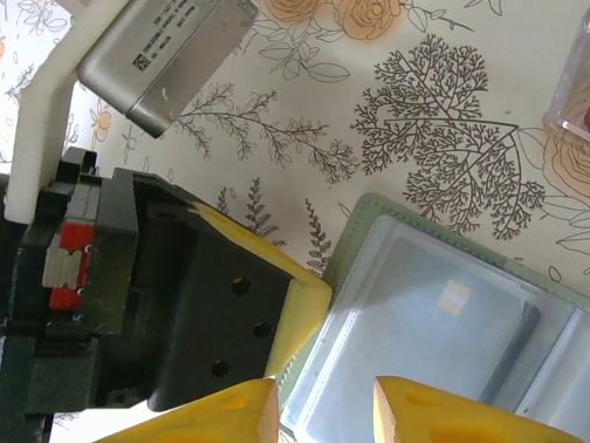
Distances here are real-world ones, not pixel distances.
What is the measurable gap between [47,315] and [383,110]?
0.137 metres

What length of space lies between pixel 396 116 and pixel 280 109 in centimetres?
5.6

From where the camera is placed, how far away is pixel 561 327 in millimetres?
138

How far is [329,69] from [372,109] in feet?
0.094

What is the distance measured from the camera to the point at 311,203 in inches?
7.74

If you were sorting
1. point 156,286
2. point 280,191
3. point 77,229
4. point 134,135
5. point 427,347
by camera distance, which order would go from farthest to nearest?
1. point 134,135
2. point 280,191
3. point 427,347
4. point 156,286
5. point 77,229

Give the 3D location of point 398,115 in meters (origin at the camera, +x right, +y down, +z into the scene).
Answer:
(0.041, -0.042, 0.179)

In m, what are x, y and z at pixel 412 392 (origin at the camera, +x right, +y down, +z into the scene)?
(0.021, 0.031, 0.081)

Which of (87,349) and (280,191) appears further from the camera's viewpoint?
(280,191)

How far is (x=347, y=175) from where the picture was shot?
0.189m

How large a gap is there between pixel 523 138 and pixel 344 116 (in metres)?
0.071

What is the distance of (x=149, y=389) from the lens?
0.140 metres

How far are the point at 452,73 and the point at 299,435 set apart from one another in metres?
0.158

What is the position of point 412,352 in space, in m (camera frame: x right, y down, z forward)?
(0.042, 0.046, 0.159)

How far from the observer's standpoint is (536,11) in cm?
15.5

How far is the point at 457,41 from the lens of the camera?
0.169 metres

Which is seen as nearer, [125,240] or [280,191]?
[125,240]

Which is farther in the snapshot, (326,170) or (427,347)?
(326,170)

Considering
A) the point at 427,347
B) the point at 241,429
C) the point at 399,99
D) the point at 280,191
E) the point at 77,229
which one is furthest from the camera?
the point at 280,191

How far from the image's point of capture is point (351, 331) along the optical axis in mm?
179

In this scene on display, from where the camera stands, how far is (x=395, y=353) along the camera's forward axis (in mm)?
163

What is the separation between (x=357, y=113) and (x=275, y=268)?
82 mm

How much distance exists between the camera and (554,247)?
0.481 ft
